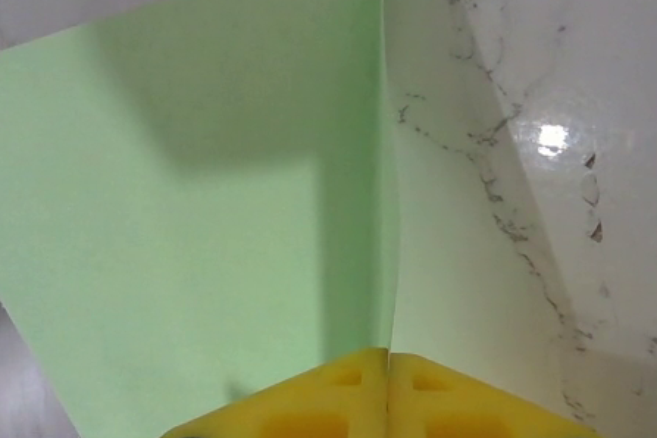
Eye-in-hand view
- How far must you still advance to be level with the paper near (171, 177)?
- about 1.5 in
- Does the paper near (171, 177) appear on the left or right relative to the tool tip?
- left
